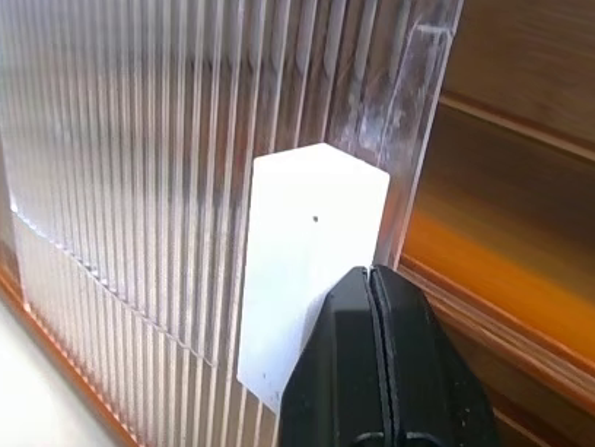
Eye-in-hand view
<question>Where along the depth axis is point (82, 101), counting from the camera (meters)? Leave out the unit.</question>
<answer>0.175</answer>
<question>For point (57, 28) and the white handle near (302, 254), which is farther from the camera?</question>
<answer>point (57, 28)</answer>
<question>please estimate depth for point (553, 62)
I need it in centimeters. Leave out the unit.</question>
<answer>12.5</answer>
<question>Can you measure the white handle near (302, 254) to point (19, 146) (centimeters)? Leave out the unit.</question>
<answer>16.6</answer>
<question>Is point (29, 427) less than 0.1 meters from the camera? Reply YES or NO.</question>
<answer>NO</answer>
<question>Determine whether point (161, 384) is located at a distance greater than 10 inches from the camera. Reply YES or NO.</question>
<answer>NO</answer>
